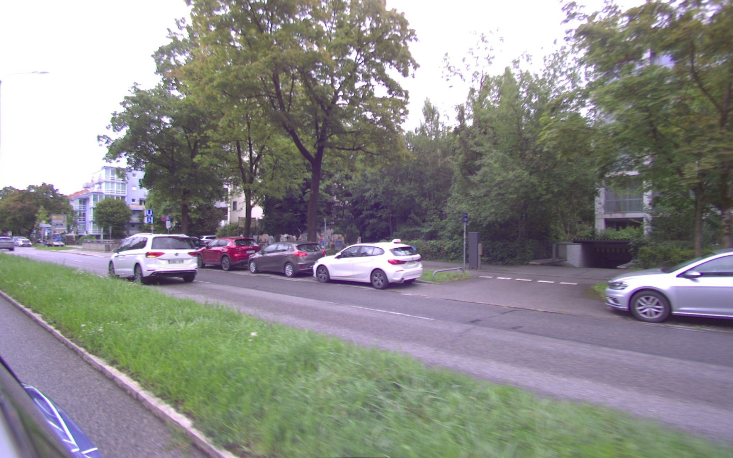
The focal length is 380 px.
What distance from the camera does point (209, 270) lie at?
11919 millimetres

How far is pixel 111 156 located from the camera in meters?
28.3

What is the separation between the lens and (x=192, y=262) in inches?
456

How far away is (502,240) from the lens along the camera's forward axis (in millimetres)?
20598

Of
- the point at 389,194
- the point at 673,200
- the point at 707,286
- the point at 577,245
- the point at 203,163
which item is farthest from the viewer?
the point at 389,194

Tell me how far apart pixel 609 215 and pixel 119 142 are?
1401 inches

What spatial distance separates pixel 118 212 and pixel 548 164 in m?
84.3

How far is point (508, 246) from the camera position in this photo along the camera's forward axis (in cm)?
1936

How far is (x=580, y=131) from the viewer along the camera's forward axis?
10.2 metres

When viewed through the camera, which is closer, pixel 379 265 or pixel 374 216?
pixel 379 265

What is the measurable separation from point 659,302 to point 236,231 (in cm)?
3615

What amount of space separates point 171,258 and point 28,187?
92833 mm

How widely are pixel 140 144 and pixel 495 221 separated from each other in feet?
76.6

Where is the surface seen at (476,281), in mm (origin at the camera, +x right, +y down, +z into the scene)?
(4104, 1837, 13484)

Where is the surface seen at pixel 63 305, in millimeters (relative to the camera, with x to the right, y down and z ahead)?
(-5302, 1346, 6793)

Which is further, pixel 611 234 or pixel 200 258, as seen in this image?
pixel 611 234

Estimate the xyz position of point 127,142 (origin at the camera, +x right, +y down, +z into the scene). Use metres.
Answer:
(-14.94, -5.32, 24.38)

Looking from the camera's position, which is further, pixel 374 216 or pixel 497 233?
pixel 374 216

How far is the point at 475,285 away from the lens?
12486 millimetres

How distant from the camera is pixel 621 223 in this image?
1162 inches

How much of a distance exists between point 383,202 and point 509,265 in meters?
19.7

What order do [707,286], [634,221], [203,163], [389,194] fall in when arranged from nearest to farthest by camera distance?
[707,286], [203,163], [634,221], [389,194]

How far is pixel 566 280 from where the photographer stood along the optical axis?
12769 mm
